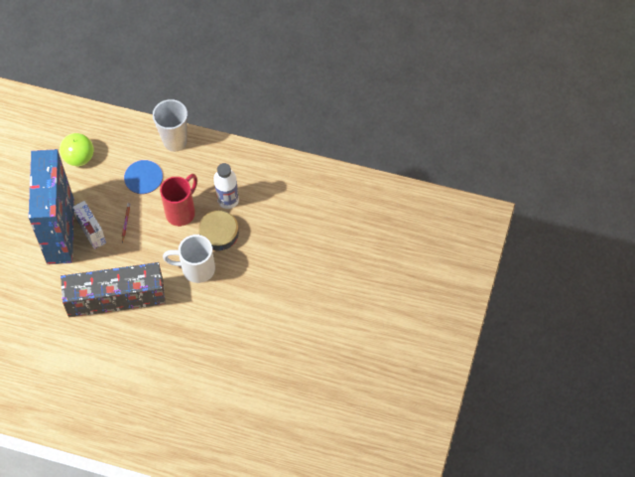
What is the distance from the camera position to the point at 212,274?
3.282 metres

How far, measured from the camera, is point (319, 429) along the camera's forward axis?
3.117m

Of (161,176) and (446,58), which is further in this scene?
(446,58)

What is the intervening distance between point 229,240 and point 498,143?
1114mm

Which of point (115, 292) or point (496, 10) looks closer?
point (115, 292)

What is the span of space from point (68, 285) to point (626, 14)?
6.331 ft

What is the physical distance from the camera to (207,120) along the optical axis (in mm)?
4185

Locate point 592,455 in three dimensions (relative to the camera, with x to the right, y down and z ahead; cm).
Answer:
(66.8, 52.6, 372.0)

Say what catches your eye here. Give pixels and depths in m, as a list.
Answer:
- mug (179, 199): 3.362 m

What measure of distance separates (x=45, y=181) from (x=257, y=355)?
1.859 ft

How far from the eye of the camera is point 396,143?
4.139 m

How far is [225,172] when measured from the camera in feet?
10.660

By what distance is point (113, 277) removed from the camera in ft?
10.502

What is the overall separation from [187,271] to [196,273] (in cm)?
2.3

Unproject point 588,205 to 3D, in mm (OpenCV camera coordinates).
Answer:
(715, -88, 4039)

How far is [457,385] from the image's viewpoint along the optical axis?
3156 millimetres

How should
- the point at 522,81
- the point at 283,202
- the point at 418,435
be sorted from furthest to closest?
the point at 522,81, the point at 283,202, the point at 418,435

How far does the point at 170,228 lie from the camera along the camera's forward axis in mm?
3339
